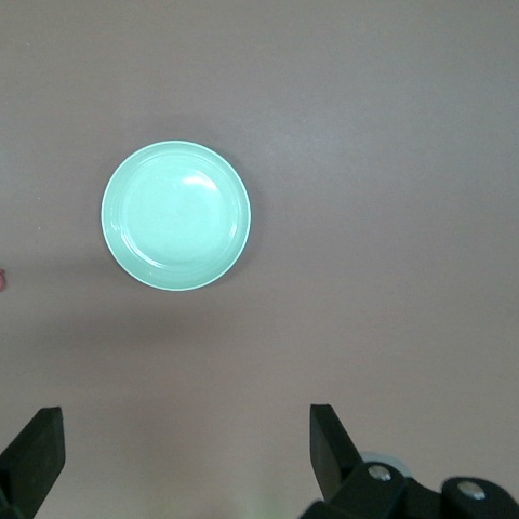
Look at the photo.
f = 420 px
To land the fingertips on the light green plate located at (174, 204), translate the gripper 1.6 inches left, 3.5 inches up and 16.6 inches forward.
